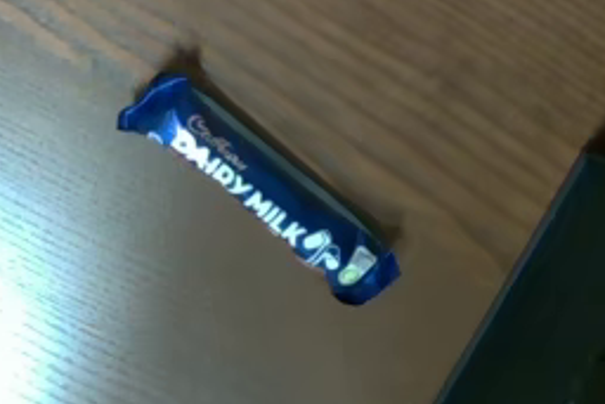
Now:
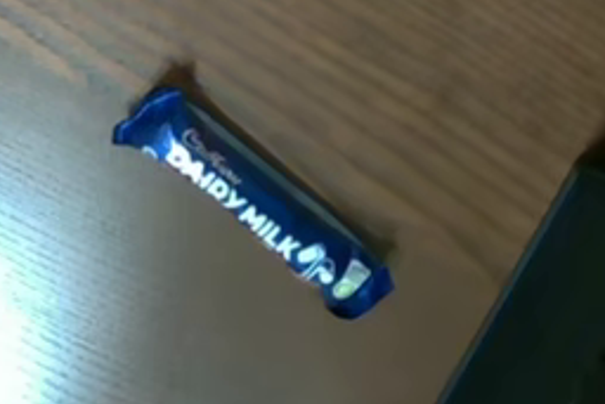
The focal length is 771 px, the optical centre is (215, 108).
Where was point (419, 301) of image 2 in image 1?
[425, 287]
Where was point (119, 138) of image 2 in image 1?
[124, 124]
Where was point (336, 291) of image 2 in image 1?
[342, 277]
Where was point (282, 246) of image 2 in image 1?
[288, 232]
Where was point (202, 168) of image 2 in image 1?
[207, 154]
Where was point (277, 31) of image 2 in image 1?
[283, 16]
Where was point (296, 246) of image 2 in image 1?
[302, 232]
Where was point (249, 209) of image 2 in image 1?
[254, 194]
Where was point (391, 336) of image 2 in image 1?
[396, 323]
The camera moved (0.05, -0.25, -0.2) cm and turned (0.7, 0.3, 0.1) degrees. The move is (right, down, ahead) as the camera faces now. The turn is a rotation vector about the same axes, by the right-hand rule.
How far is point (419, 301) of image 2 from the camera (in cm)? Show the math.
Match in image 1: (425, 287)
Lens distortion: small
Corrected for the turn = (425, 287) rotated by (-0.7, -0.3, -0.1) degrees = (422, 296)
Shift in y = 296 − 301 = -5 px, too small to triangulate
Estimated depth ≈ 37.8 cm
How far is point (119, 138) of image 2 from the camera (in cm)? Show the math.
Match in image 1: (124, 124)
Lens distortion: small
Corrected for the turn = (124, 124) rotated by (-0.7, -0.3, -0.1) degrees = (120, 134)
Shift in y = 134 − 138 = -4 px, too small to triangulate
Estimated depth ≈ 34.4 cm
